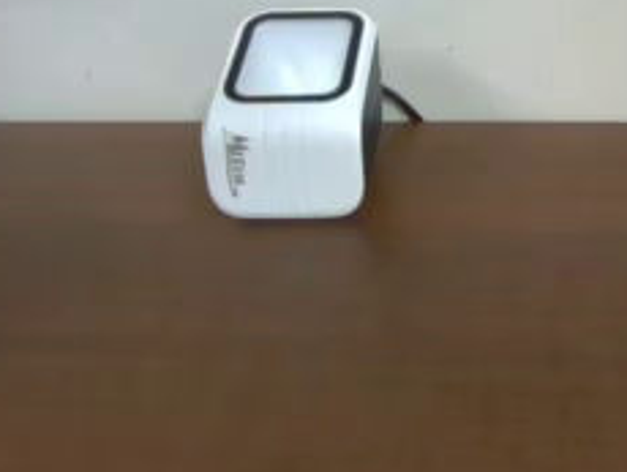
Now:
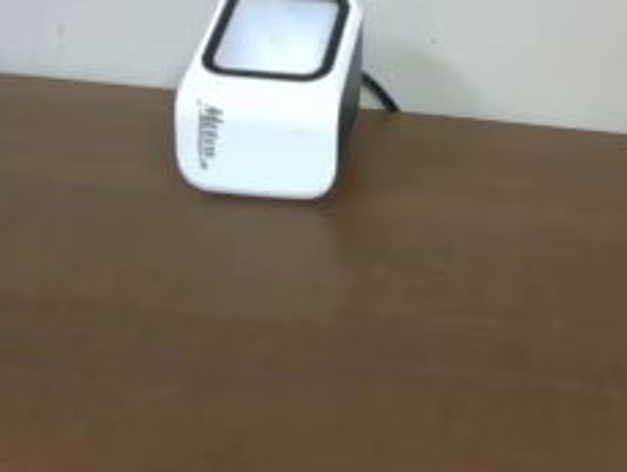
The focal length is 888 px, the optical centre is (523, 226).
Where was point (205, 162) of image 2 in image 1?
[236, 189]
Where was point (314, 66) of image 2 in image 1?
[334, 85]
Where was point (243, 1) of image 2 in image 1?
[260, 27]
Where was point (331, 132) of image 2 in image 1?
[355, 148]
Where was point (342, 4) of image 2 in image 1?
[355, 20]
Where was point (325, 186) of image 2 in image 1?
[355, 203]
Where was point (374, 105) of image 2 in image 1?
[398, 117]
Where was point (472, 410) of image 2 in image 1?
[516, 412]
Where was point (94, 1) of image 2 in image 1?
[117, 42]
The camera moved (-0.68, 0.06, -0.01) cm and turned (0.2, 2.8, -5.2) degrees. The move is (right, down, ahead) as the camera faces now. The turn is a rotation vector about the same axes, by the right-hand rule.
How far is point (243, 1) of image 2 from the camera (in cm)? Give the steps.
Same point in image 1: (260, 27)
Lens distortion: small
With the camera's turn undone = (260, 27) rotated by (-0.2, -2.8, 5.2) degrees = (232, 2)
Parallax in x = 232 - 243 = -11 px
Pixels from centre = 232 - 523 = -291 px
Depth = (focal length * move right - pixels from centre * move ahead) / parallax = (888 * (-0.68) - (-291) * (-0.01)) / (-11) = (-603.84 - 2.91) / (-11) = -606.75 / (-11) = 55.2 cm
